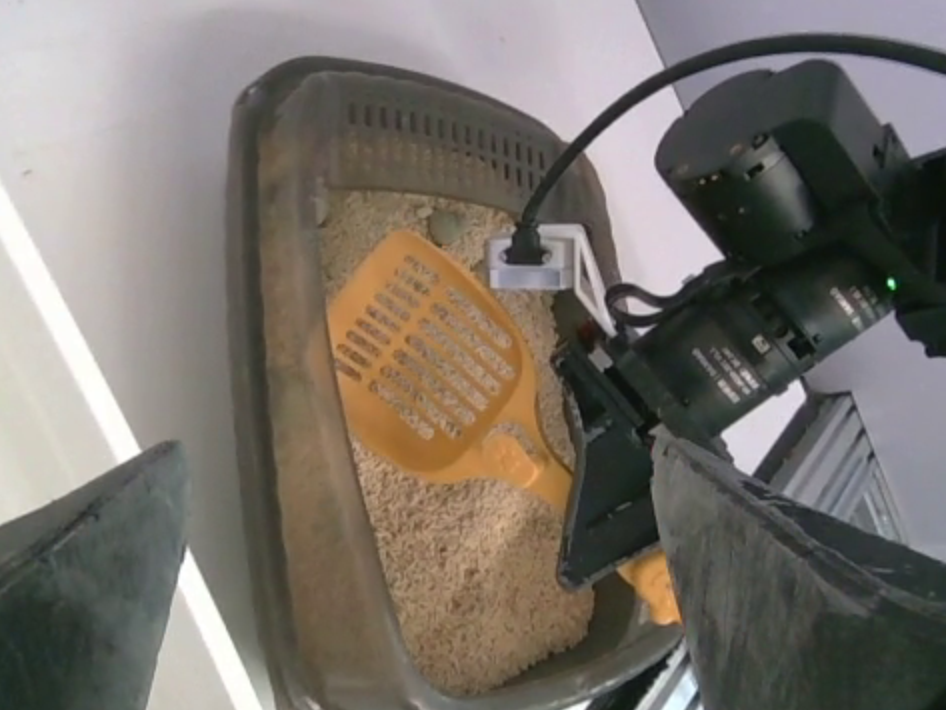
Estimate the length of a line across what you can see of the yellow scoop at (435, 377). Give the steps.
True size ≈ 12.7 cm
Edge pixels: (390, 234), (467, 478)
Apparent size = √((467 − 390)² + (478 − 234)²) = 256 px
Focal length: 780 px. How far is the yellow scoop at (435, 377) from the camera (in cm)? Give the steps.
Depth = focal length × true size / apparent size = 780 × 12.7 / 256 = 38.7 cm
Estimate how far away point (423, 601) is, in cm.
43.2
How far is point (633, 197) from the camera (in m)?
0.665
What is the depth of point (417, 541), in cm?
44.2
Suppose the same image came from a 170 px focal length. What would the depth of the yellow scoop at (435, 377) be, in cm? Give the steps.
Depth = focal length × true size / apparent size = 170 × 12.7 / 256 = 8.4 cm
